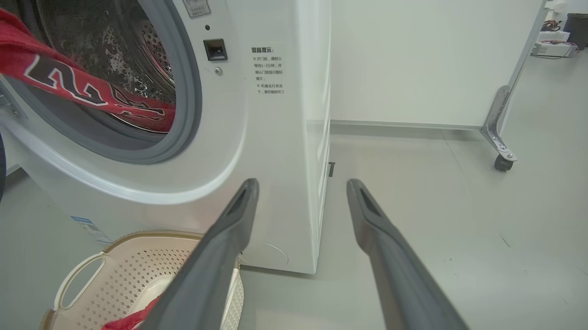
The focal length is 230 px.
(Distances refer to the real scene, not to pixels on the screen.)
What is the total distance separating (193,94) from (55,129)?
10.91 inches

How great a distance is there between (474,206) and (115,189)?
2.810 feet

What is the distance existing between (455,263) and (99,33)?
96.5cm

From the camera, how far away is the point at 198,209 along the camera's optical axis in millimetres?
380

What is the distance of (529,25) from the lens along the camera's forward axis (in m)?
0.57

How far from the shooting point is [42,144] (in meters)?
0.38

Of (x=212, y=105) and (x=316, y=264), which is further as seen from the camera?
(x=316, y=264)

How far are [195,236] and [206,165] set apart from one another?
16.9 cm

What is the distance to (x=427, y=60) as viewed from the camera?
2.275 ft

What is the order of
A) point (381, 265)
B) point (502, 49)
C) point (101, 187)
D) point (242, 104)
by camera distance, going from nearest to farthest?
point (381, 265) → point (242, 104) → point (101, 187) → point (502, 49)

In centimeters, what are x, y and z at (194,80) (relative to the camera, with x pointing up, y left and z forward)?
(9.5, 11.1, 25.5)

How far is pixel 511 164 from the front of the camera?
69.2 cm

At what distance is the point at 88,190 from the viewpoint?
0.41m

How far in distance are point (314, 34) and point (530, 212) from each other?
0.75m

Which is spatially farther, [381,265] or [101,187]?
[101,187]

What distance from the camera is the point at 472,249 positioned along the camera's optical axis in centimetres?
51.9

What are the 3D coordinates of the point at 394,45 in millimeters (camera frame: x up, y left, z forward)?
(369, -316, 687)

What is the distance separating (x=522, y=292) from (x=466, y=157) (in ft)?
1.57

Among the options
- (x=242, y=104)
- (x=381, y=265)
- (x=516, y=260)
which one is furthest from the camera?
(x=516, y=260)

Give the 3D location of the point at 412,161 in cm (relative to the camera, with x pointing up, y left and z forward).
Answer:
(1.0, -42.1, 78.7)

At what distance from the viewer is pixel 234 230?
0.243 feet

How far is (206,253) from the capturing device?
0.211ft

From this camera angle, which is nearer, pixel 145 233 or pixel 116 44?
pixel 145 233
